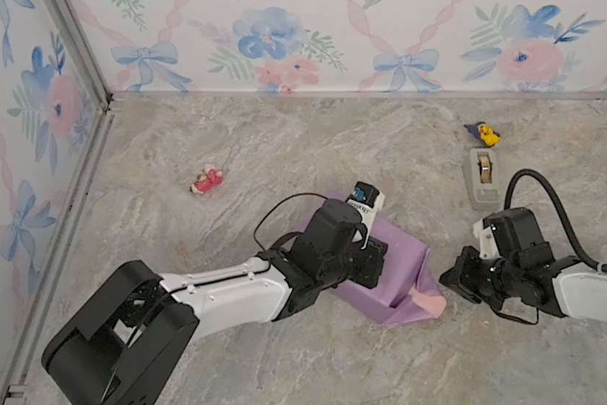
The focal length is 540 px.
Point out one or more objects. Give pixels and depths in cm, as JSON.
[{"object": "red pink toy figure", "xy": [211, 177], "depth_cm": 106.6}, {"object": "yellow purple toy figure", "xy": [489, 137], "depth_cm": 114.5}]
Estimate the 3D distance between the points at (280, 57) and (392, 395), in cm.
72.2
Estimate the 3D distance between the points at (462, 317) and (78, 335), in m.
0.634
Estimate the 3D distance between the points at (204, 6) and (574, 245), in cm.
81.9
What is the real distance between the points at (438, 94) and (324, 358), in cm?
68.1
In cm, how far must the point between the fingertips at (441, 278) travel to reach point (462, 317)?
7.2
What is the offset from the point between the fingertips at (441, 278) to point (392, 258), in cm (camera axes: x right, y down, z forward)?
-9.1, -4.3, -4.3
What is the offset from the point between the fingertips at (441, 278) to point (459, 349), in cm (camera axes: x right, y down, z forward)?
1.7, 10.1, -6.3
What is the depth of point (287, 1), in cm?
109.7
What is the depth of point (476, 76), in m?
1.257
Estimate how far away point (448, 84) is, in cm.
128.1
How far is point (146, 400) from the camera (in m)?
0.476
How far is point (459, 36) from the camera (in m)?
1.170
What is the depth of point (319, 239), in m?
0.701
